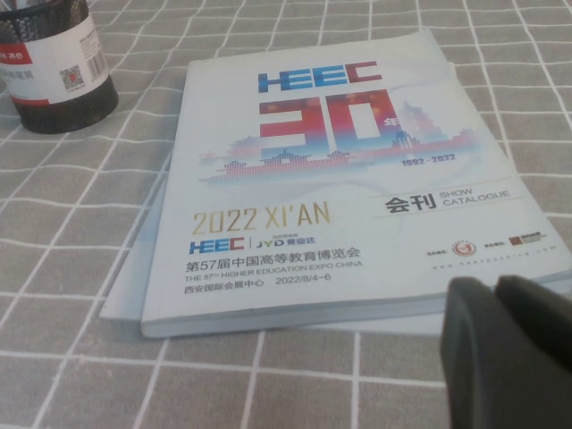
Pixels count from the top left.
Q1. Which is further off, the spot at (567, 414) or the spot at (167, 147)?
A1. The spot at (167, 147).

Q2. Which is further off, the spot at (450, 277) or the spot at (542, 364)?
A2. The spot at (450, 277).

Q3. Which is further off, the spot at (315, 180) or the spot at (556, 68)?
A3. The spot at (556, 68).

Q4. Could you estimate how far the spot at (264, 309) is from the camera? A rough figure will do.
A4. 27 cm.

Q5. What's the distance between the spot at (542, 364) and the spot at (167, 147)? A rough figure will do.
A5. 37 cm.

